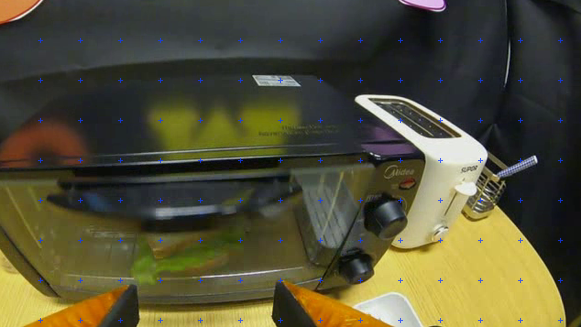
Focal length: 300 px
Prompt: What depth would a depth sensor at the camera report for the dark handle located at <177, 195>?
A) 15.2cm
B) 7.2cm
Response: A

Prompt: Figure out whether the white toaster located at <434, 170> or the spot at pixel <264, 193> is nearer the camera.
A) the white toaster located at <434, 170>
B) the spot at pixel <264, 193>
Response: B

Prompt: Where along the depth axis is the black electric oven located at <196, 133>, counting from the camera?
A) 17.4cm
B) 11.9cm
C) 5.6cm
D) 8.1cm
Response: A

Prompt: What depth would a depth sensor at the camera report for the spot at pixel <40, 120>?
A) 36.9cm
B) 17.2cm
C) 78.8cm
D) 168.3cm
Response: B

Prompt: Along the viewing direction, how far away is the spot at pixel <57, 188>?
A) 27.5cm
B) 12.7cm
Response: B

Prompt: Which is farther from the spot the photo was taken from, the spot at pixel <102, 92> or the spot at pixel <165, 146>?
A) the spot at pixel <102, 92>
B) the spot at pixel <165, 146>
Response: A

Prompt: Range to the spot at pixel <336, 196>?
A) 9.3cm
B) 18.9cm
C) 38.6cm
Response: B

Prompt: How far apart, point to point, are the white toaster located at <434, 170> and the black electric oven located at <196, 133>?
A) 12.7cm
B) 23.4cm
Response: B

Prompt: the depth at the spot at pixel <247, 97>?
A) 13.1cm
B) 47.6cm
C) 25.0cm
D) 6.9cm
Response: C

